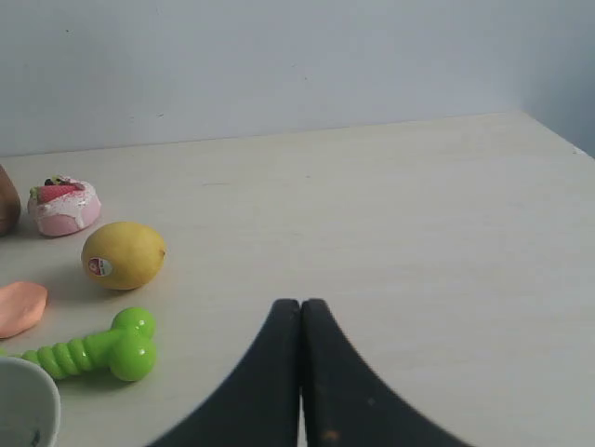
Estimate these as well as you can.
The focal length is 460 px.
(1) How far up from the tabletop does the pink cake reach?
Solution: 4.8 centimeters
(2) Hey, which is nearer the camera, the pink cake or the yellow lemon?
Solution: the yellow lemon
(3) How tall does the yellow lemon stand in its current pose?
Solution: 5.7 centimeters
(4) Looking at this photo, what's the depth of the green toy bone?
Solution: 32.0 centimeters
